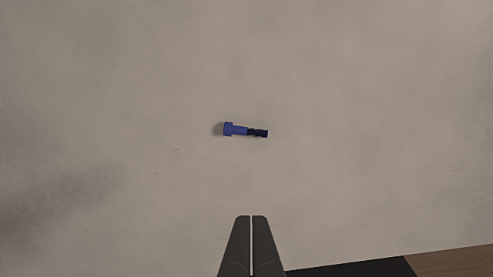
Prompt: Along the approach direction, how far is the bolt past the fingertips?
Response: 11.4 cm.

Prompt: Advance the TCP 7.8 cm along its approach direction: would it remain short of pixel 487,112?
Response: Yep.

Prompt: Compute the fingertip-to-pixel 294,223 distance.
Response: 16.6 cm.

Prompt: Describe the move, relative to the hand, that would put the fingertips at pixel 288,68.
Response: Right 3.0 cm, then up 4.8 cm, then forward 12.4 cm.

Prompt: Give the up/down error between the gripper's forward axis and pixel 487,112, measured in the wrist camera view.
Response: Up 1.3 cm.

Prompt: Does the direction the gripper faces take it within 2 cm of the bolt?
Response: Yep.

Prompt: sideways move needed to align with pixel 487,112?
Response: Right 19.5 cm.

